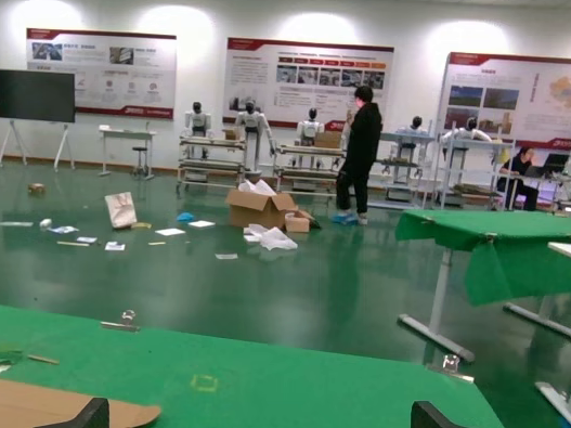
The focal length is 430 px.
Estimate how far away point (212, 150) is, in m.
6.33
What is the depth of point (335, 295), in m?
2.94
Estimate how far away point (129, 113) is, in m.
6.58
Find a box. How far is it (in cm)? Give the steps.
Position in the image: (250, 209)
Edge pixels: (229, 207), (287, 211)
Apparent span = sqrt((287 - 229)^2 + (211 - 207)^2) = 58 px
True span: about 58.5 cm
Depth = focal length * true span / apparent span = 430 * 58.5 / 58 = 433.7 cm
